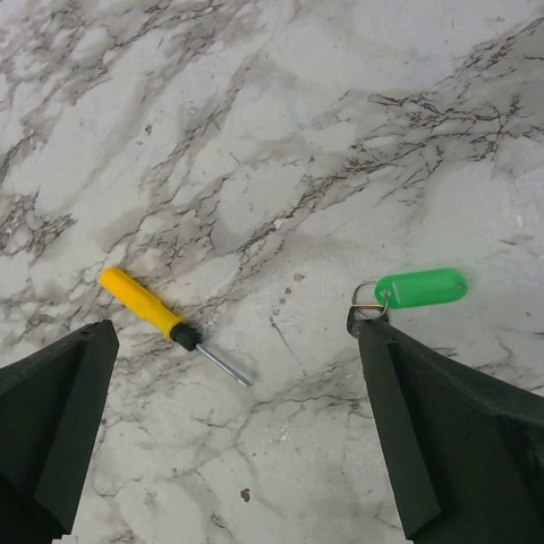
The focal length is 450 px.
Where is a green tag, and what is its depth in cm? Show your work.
Position in the image: (439, 286)
Opposite edges: (375, 294), (467, 282)
Size in the image = √((467 - 375)² + (294 - 282)²) = 93 px
True size ≈ 4.9 cm
Distance = focal length × true size / size in the image = 450 × 4.9 / 93 = 23.7 cm
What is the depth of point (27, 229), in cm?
40.8
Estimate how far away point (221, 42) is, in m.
0.310
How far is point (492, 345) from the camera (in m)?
0.234
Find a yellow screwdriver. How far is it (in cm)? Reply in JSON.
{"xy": [117, 282], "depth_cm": 33.6}
